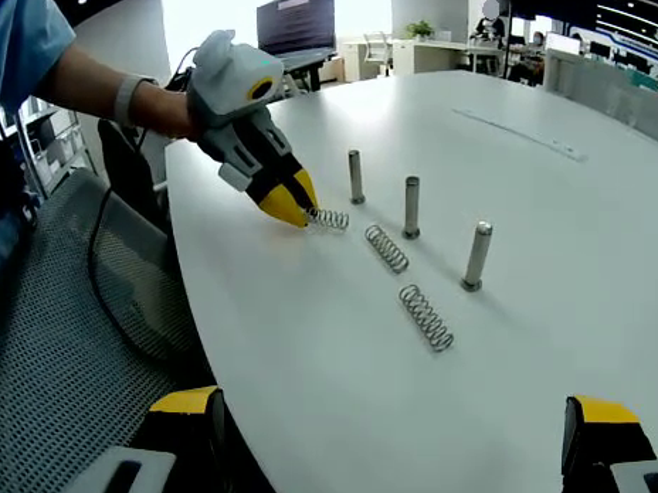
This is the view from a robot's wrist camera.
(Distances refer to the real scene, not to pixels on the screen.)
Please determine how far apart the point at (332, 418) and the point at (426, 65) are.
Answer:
379.7 centimetres
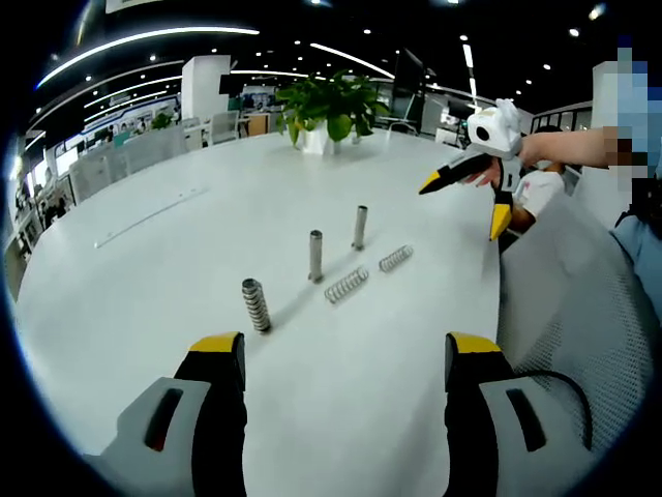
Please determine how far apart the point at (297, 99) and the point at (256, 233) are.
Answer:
52.7 centimetres
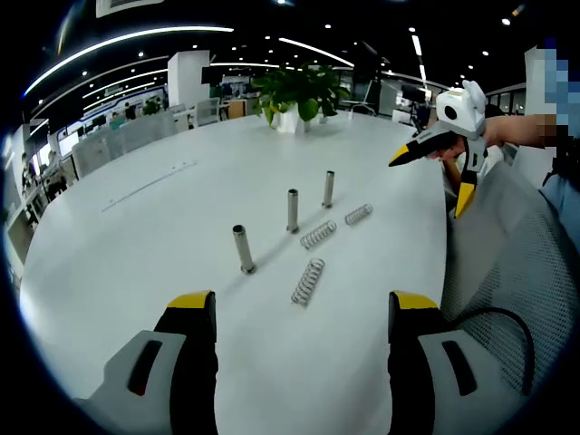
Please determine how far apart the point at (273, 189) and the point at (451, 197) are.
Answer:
89.4 centimetres
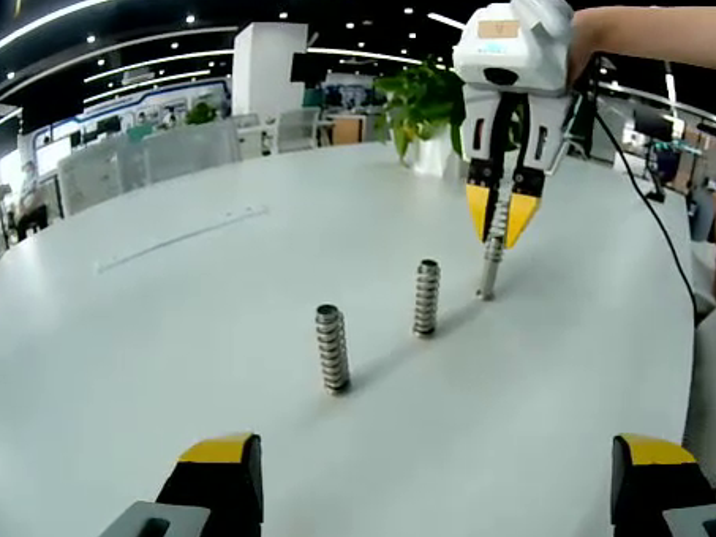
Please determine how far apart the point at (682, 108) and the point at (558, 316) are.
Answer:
688.4 centimetres
